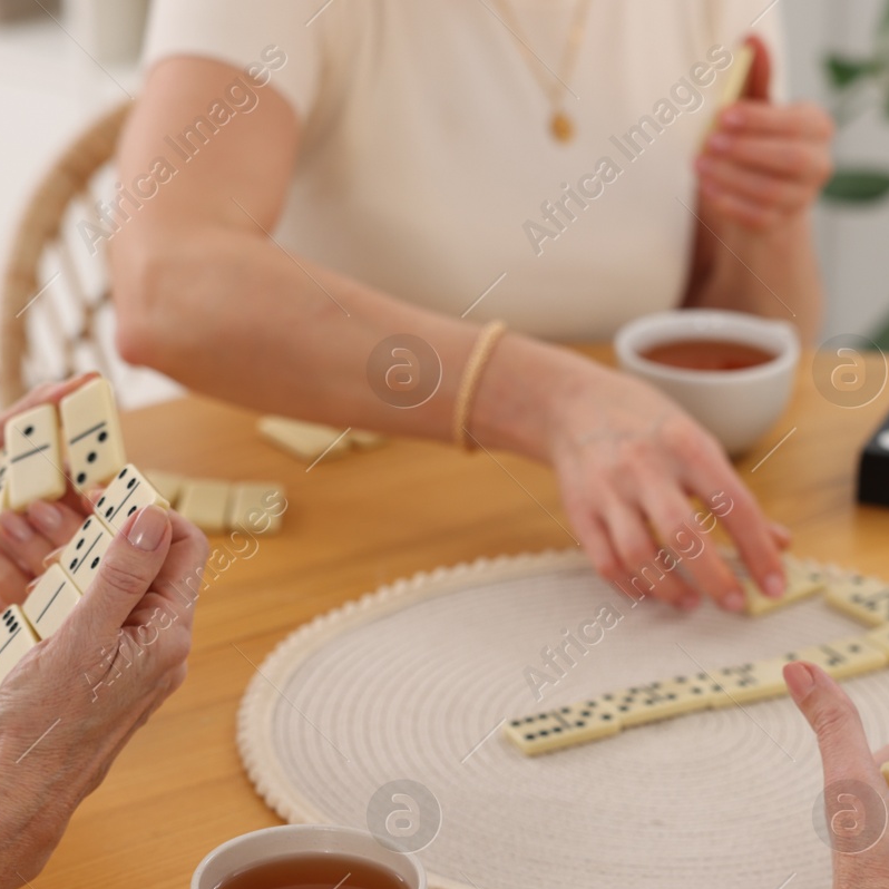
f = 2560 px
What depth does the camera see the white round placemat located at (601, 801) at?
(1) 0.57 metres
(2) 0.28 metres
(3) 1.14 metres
(3) 1.14 metres
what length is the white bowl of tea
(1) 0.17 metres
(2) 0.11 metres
(2) 0.11 metres
